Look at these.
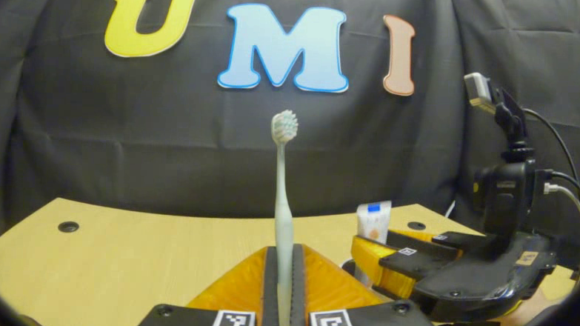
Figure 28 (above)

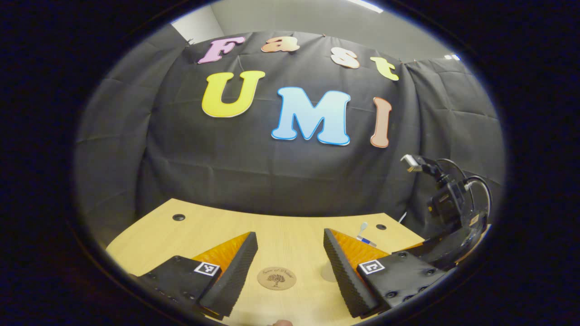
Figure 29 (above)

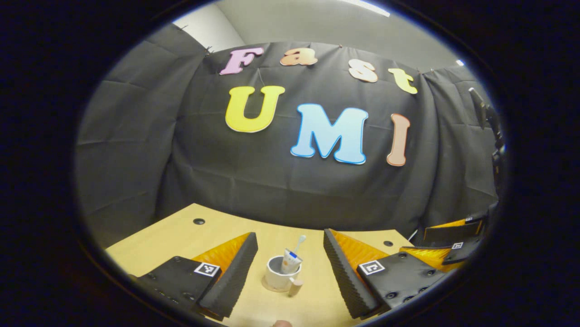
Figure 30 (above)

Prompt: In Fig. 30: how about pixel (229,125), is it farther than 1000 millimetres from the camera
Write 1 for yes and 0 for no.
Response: 0

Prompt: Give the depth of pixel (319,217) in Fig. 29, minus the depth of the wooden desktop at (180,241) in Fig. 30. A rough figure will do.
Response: 363 millimetres

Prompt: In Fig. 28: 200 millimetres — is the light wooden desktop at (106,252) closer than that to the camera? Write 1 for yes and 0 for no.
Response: 0

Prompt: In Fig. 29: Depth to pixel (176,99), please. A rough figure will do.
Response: approximately 660 millimetres

